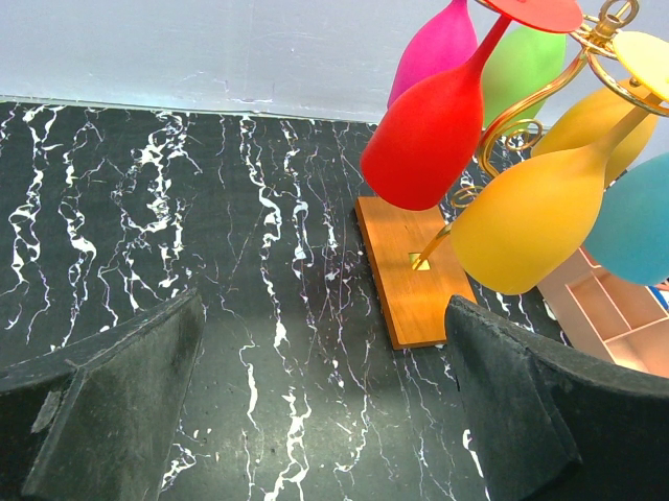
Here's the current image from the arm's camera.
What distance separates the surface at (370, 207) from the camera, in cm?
Approximately 55.3 cm.
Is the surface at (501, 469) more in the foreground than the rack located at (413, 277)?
Yep.
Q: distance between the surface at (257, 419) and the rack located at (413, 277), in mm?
Approximately 244 mm.
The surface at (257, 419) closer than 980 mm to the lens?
Yep.
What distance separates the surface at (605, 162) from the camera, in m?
Approximately 0.251 m.
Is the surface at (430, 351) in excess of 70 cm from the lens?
Nope.
